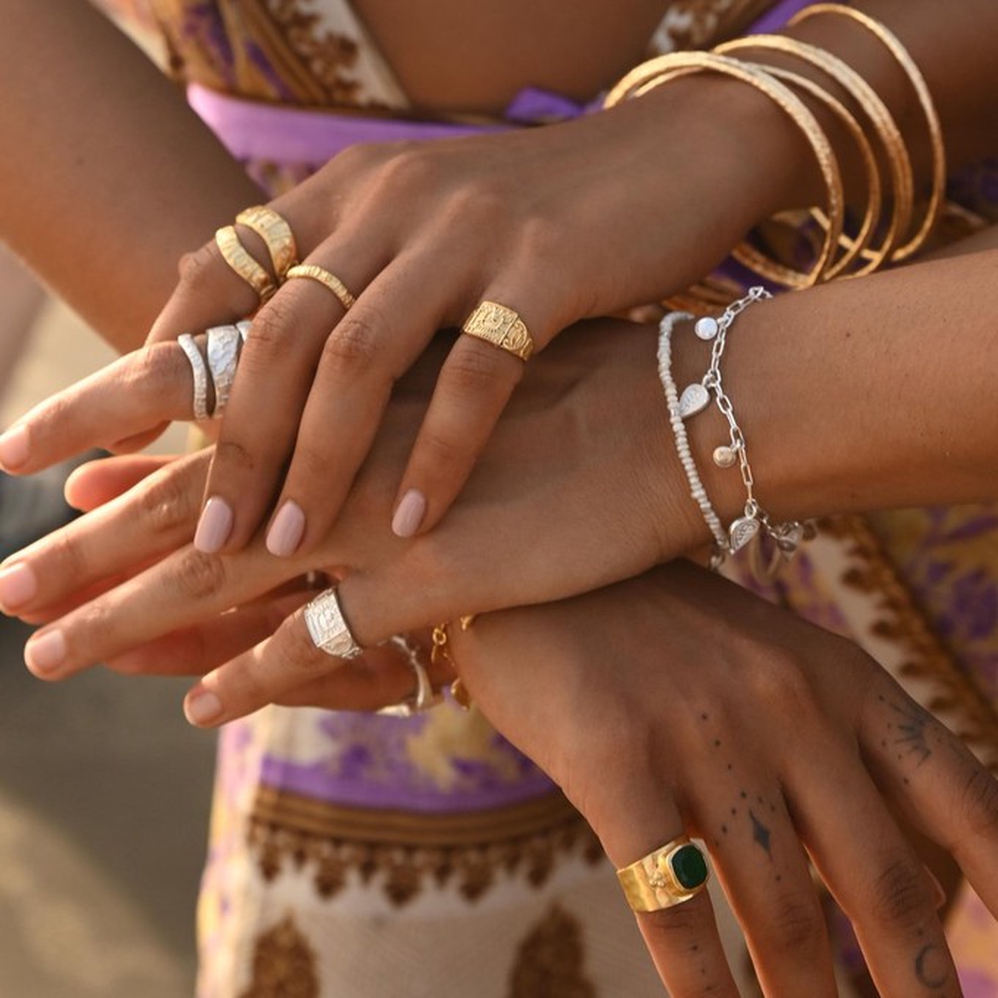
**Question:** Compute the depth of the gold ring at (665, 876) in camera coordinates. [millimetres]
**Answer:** 461 mm

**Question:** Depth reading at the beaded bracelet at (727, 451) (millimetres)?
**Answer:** 483 mm

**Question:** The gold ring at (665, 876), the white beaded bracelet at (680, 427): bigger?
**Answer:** the white beaded bracelet

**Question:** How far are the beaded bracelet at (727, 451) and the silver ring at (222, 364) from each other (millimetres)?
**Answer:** 113 mm

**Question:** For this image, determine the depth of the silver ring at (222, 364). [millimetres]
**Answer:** 491 mm

